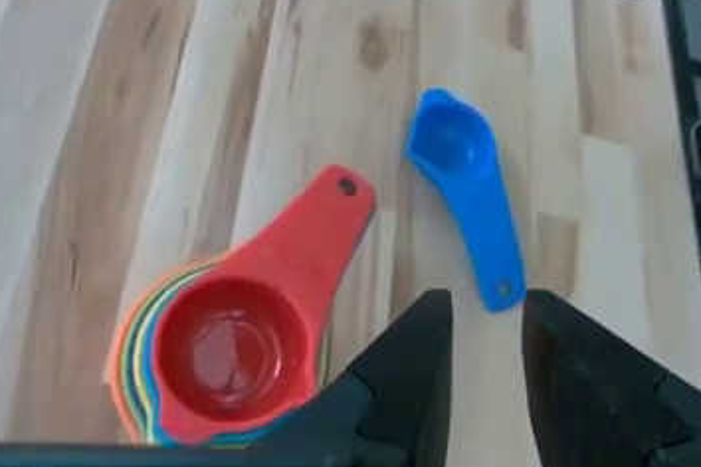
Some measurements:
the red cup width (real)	55 millimeters
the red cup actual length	98 millimeters
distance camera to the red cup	265 millimeters
